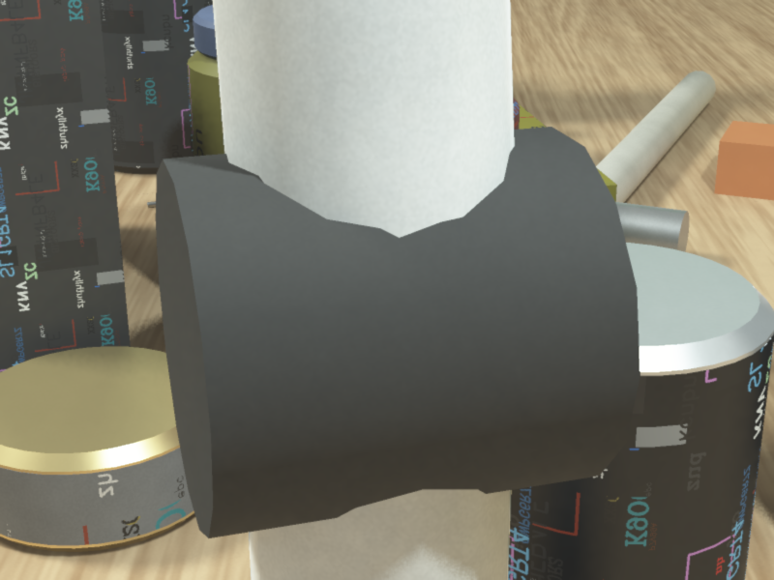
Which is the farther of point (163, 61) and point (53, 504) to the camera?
point (163, 61)

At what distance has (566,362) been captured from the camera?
0.590 feet

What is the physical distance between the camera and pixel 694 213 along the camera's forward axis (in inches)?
27.33

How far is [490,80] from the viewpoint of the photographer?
0.591 ft

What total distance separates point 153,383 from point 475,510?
0.249 m

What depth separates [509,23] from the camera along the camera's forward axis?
0.618ft

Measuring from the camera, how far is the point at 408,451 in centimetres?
17.9

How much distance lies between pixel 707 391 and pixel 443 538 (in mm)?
104

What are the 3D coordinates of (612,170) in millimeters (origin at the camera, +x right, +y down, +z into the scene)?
(121, -64, 684)

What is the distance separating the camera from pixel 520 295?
0.580ft

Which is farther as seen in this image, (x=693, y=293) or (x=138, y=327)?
(x=138, y=327)

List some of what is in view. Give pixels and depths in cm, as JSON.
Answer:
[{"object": "can", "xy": [89, 450], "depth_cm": 38.4}]

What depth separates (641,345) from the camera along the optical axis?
0.899ft

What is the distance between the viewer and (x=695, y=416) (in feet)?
0.911

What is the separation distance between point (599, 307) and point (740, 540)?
0.148 meters

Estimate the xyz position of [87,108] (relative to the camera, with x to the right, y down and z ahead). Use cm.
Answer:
(-10.3, -6.2, 43.6)

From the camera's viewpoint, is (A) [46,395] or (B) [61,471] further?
(A) [46,395]

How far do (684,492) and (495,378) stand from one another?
124 millimetres
